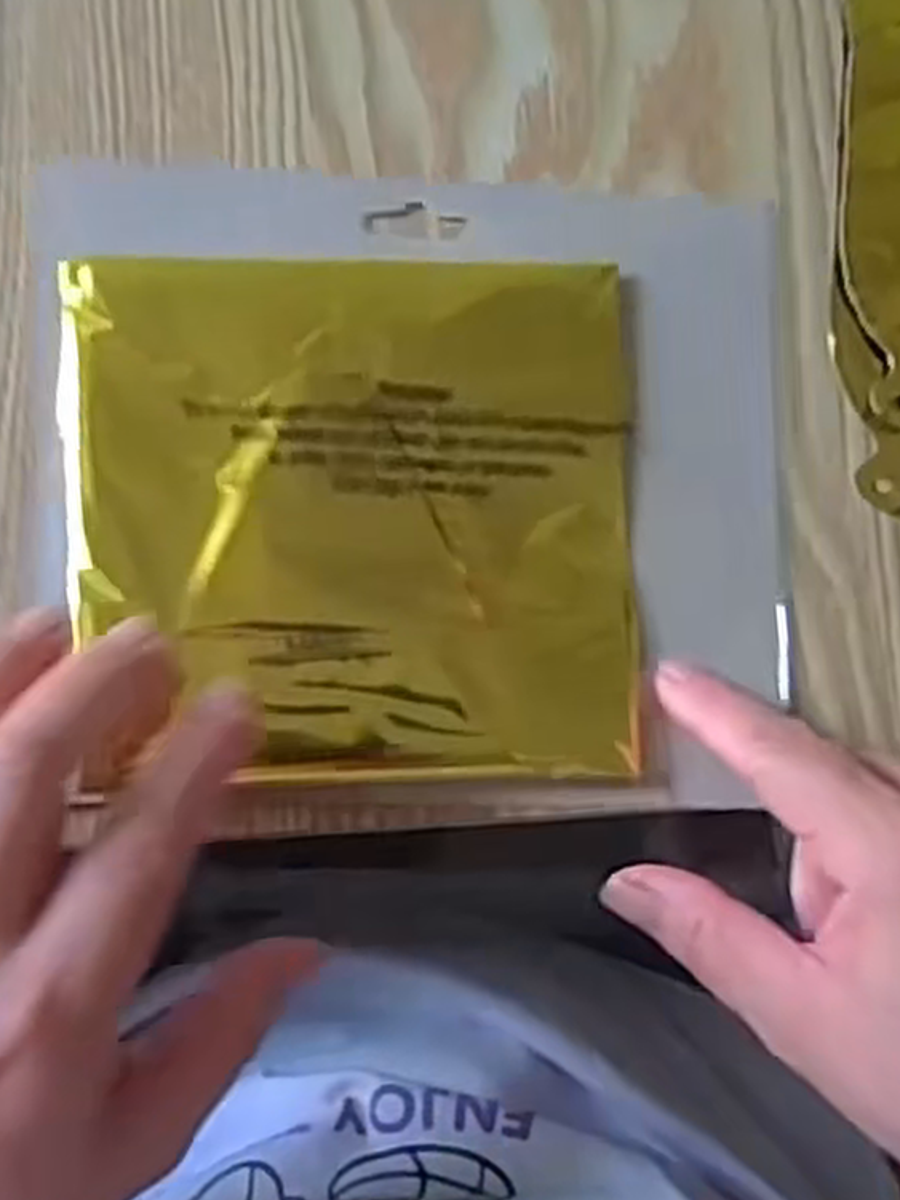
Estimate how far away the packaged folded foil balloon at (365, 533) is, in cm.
32.3
